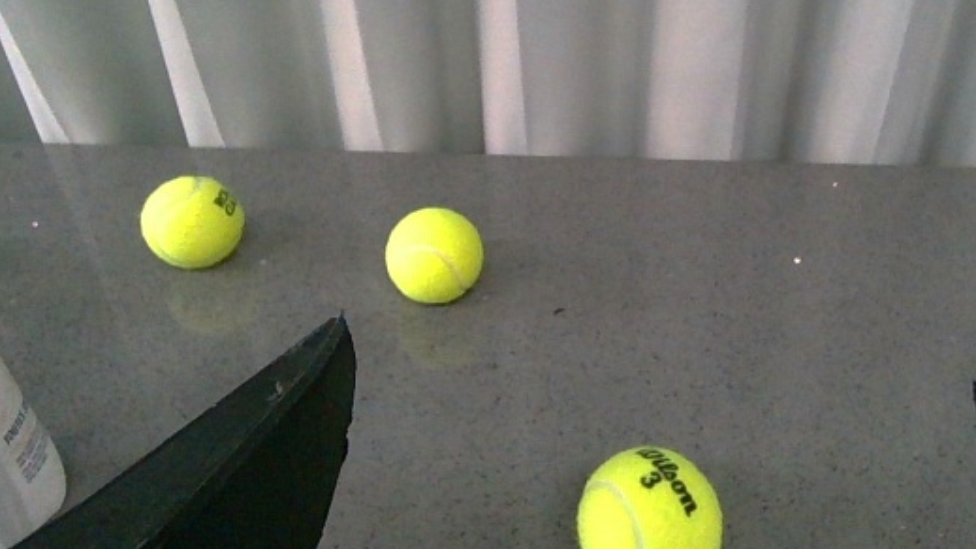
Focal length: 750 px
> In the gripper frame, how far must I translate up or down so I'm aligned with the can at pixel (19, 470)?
A correction of 22.9 cm down.
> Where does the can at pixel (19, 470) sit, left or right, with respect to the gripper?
I'd say left.
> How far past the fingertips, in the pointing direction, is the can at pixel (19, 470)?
Approximately 15.9 cm.
